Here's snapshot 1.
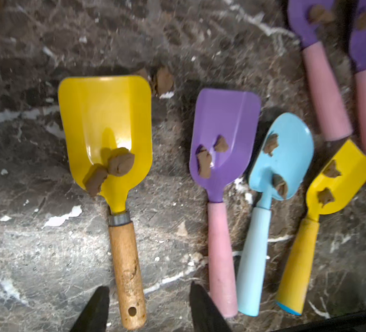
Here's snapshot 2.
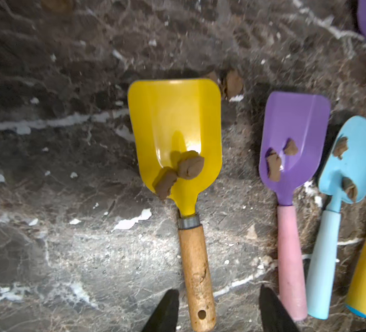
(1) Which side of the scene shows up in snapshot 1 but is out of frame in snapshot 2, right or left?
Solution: right
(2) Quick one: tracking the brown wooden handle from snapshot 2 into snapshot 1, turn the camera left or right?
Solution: left
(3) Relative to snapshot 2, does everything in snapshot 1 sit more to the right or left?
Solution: left
